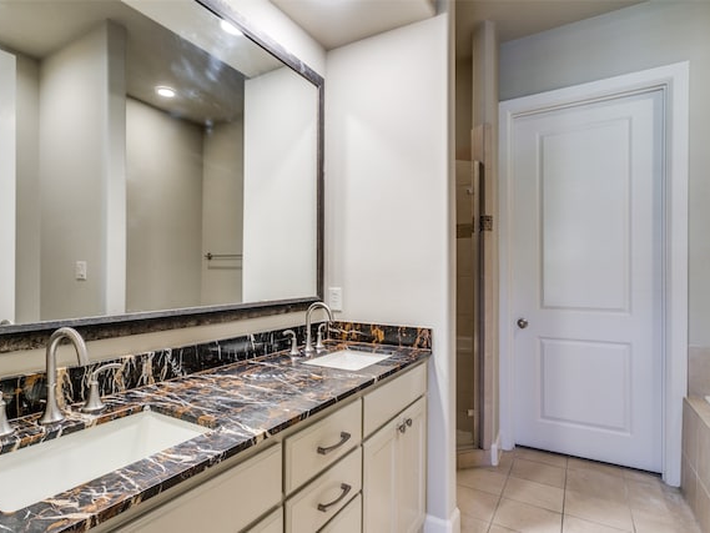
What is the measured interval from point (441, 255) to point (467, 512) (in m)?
1.32

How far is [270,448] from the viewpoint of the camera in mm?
911

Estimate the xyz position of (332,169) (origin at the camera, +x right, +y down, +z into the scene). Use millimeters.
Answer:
(-117, -500, 2073)

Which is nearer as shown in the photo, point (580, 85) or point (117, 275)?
point (117, 275)

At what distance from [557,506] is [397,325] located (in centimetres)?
128

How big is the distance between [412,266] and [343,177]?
580 mm

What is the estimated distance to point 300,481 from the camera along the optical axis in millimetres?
999

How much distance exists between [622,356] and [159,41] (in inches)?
112

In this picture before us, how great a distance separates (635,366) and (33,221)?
298 cm

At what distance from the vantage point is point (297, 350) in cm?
175

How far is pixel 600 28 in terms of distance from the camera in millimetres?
2523

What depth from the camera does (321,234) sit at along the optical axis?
2050 mm

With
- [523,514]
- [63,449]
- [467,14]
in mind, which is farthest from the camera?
[467,14]

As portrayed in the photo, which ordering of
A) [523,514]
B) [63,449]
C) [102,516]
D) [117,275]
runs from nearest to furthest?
[102,516]
[63,449]
[117,275]
[523,514]

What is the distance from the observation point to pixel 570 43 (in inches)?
103

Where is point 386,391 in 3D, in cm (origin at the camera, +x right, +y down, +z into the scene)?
(11, 44, 143)

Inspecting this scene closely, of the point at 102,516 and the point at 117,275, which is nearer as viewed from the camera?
the point at 102,516

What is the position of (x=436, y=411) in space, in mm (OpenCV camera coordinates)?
(358, 642, 1805)

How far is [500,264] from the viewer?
2.75 m

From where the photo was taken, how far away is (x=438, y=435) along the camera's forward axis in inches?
71.0

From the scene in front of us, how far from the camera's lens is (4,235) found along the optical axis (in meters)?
0.96

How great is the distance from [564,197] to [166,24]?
2415mm
